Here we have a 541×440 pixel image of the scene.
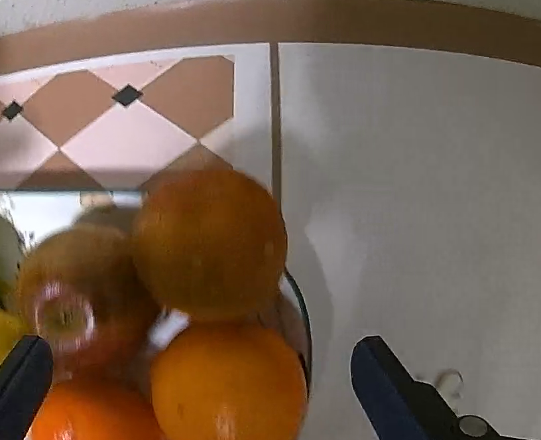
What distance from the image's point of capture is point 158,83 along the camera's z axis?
0.22 metres

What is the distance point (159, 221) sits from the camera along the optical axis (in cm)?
12.5

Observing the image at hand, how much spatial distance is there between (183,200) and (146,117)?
0.11 m

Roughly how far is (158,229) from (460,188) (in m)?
0.16

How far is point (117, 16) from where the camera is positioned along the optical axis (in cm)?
22.3

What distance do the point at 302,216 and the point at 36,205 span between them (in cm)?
13.5

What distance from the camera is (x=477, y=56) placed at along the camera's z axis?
0.21m

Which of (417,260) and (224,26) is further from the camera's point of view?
(224,26)

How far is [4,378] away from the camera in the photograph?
0.08 metres

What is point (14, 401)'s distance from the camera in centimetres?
7.5

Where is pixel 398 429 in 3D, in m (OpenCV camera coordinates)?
(0.031, 0.047, 0.083)

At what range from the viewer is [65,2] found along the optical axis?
0.21 metres

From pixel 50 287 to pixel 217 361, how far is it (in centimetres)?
6.7

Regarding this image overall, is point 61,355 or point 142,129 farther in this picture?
point 142,129

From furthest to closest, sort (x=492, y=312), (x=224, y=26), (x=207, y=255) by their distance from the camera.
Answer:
(x=224, y=26) > (x=492, y=312) > (x=207, y=255)

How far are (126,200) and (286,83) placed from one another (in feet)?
0.34

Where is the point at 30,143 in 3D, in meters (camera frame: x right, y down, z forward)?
(-0.143, -0.048, 0.215)

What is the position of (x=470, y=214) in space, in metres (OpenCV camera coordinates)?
(0.106, -0.004, 0.199)

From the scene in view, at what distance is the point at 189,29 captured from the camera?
0.722 feet

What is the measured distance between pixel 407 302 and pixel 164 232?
129 millimetres

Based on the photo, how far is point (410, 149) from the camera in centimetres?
20.5

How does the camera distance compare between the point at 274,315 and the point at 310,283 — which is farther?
the point at 310,283

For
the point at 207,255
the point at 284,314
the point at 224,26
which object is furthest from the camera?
the point at 224,26
